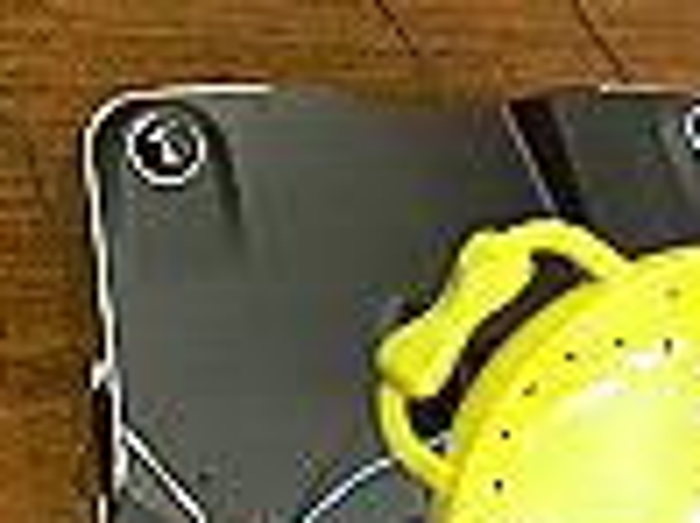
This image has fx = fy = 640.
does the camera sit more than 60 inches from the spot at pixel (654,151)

No

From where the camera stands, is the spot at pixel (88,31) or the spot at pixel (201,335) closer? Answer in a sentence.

The nearer to the camera, of the spot at pixel (88,31) and the spot at pixel (201,335), is the spot at pixel (201,335).

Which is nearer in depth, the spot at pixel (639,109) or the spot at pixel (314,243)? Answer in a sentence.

Depth-wise, of the spot at pixel (639,109) and the spot at pixel (314,243), the nearer is the spot at pixel (314,243).

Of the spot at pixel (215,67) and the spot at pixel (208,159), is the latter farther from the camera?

No

